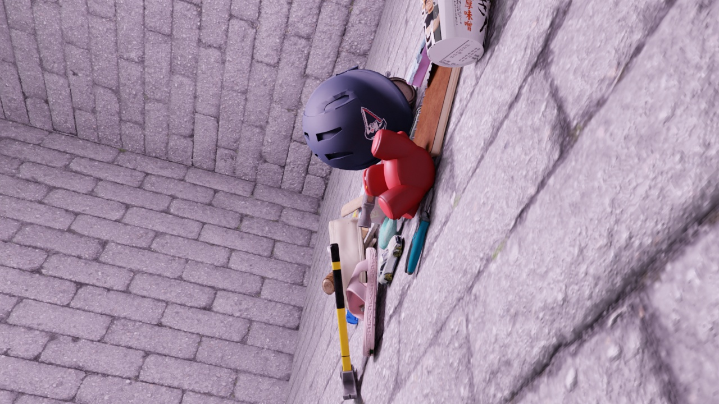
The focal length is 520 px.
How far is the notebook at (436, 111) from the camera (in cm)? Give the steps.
Opposite edges: (453, 68), (432, 155)
Physical size across the view ≈ 17.2 cm
Size in the image = sqrt((453 - 432)^2 + (155 - 68)^2) = 89 px
Distance from the camera = focal length * physical size / size in the image = 520 * 17.2 / 89 = 100.5 cm
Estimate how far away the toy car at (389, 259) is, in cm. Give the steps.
Opposite edges: (397, 235), (379, 283)
Physical size across the view ≈ 10.3 cm
Size in the image = sqrt((397 - 379)^2 + (283 - 235)^2) = 51 px
Distance from the camera = focal length * physical size / size in the image = 520 * 10.3 / 51 = 105.0 cm
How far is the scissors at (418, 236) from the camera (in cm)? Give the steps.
Opposite edges: (433, 188), (408, 274)
Physical size across the view ≈ 15.1 cm
Size in the image = sqrt((433 - 408)^2 + (274 - 188)^2) = 90 px
Distance from the camera = focal length * physical size / size in the image = 520 * 15.1 / 90 = 87.2 cm
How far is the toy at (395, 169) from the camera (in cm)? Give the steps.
Opposite edges: (398, 131), (397, 219)
Physical size across the view ≈ 16.1 cm
Size in the image = sqrt((398 - 397)^2 + (219 - 131)^2) = 88 px
Distance from the camera = focal length * physical size / size in the image = 520 * 16.1 / 88 = 95.1 cm
